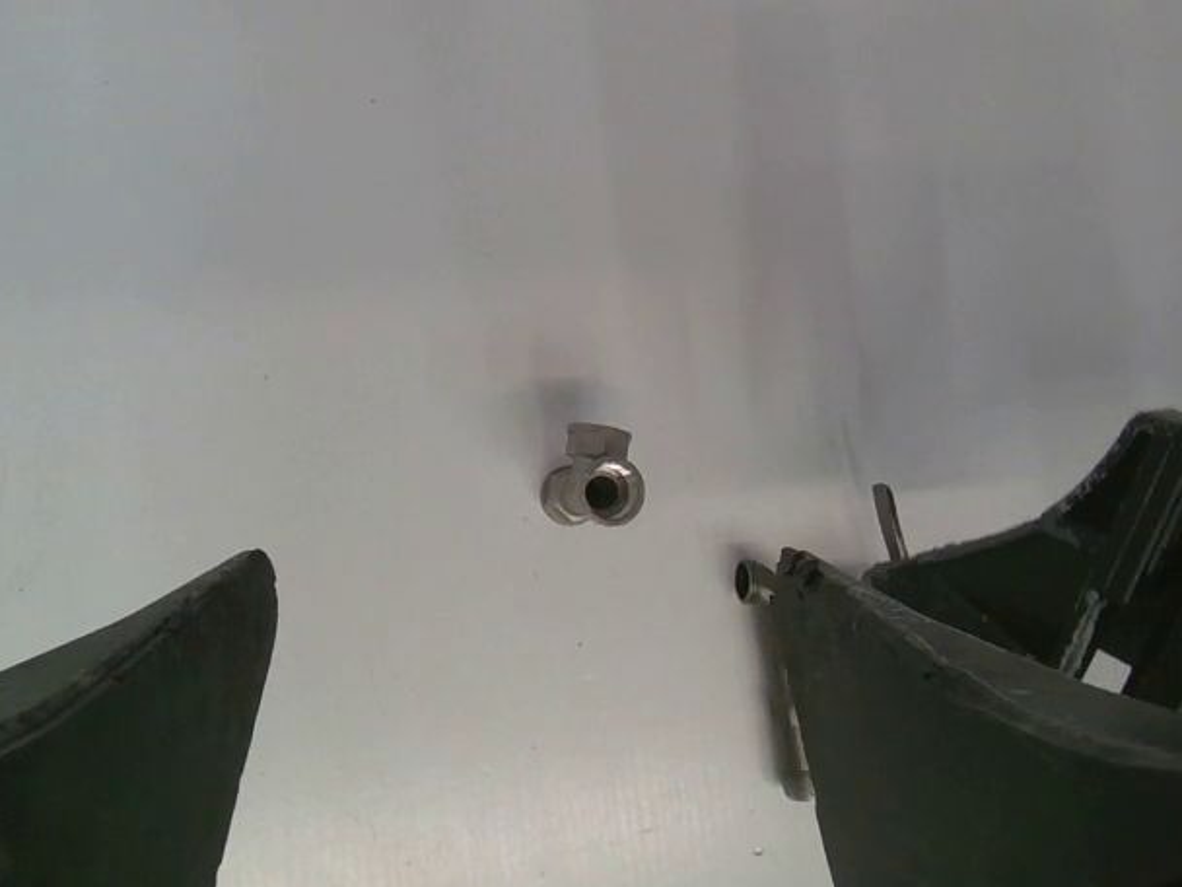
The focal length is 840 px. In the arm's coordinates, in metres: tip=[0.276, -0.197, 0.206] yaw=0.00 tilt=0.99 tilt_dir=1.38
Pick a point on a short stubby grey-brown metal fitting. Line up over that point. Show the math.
Short stubby grey-brown metal fitting: pixel (593, 487)
Spot straight below the gripper: (393, 552)
Offset right in the picture ≈ 0.071 m
Offset up in the picture ≈ 0.025 m
Picture right, in the arm's axes = (cos(yaw), sin(yaw)) = (cos(0.00), sin(0.00)) = (1.000, 0.000)
Picture up, in the arm's axes = (-sin(yaw), cos(yaw)) = (0.000, 1.000)
Move = offset right × picture right + offset up × picture up = 0.071 × (1.000, 0.000) + 0.025 × (0.000, 1.000) = (0.071, 0.025) m
Target = tip + move = (0.276, -0.197) + (0.071, 0.025) = (0.347, -0.172) m
Distance to move = √(0.071² + 0.025²) = 0.075 m
Lined up before the move (within 0.02 m)? 0.075 ≥ 0.02, so no
